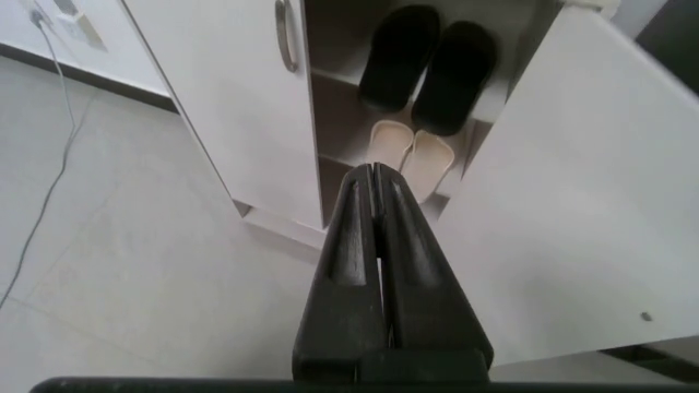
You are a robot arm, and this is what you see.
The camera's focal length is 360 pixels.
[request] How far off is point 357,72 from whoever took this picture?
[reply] approx. 0.572 m
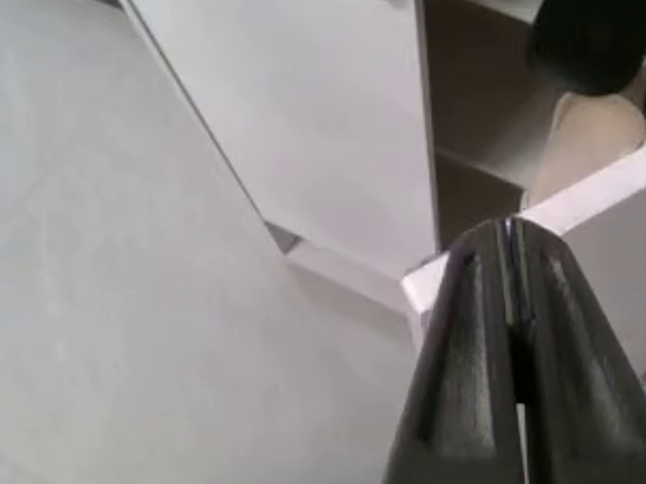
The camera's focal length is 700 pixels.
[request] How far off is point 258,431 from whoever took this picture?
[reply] approx. 1.083 m
